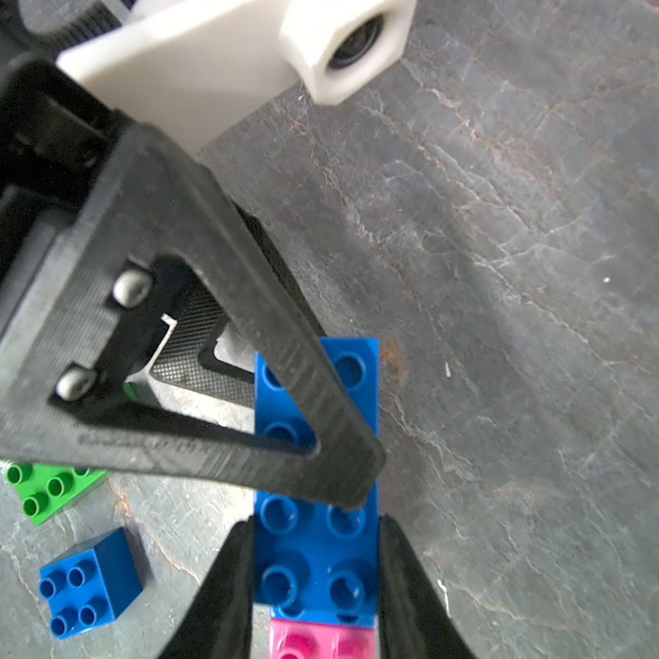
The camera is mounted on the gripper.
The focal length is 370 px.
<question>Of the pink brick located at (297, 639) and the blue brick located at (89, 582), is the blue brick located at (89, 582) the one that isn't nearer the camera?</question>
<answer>yes</answer>
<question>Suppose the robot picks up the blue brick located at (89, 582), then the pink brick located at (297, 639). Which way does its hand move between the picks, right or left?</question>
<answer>right</answer>
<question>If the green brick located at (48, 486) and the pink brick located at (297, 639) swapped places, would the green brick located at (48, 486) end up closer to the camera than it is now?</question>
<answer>yes</answer>
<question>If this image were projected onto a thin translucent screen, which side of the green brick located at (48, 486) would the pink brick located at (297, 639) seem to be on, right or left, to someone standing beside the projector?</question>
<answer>right</answer>
